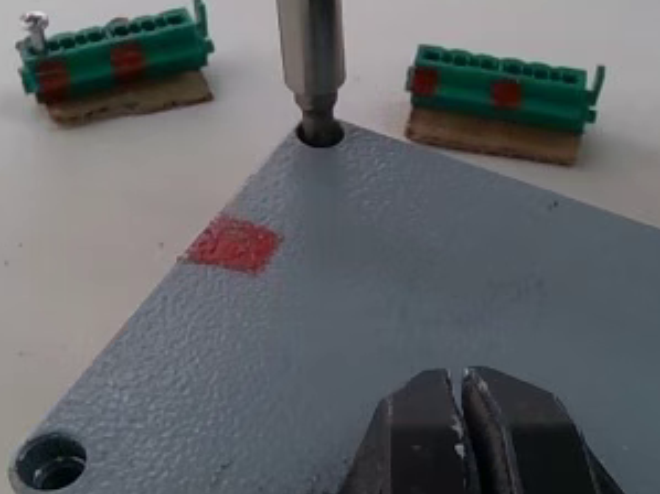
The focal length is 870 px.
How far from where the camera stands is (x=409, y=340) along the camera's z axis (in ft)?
0.374

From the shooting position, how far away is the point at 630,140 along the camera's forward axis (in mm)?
240

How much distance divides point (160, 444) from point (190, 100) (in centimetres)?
14.9

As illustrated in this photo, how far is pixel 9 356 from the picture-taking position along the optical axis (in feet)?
0.597

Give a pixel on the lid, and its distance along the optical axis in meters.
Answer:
(400, 331), 0.116 meters

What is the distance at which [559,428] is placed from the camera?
78mm

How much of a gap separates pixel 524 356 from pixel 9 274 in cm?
13.0

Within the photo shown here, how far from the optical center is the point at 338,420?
0.341 feet

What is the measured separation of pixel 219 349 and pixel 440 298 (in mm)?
32

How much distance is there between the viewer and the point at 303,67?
135 mm

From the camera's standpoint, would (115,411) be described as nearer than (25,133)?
Yes

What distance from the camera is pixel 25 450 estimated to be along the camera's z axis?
100mm

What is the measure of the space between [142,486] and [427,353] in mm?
39

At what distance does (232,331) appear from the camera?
115mm

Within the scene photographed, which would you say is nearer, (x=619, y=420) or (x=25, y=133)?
(x=619, y=420)

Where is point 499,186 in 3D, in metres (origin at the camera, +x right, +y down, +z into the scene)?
(0.027, -0.009, 0.137)

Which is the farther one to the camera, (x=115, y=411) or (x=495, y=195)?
(x=495, y=195)

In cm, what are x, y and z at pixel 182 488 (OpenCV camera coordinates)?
(-1.7, 2.8, 9.9)
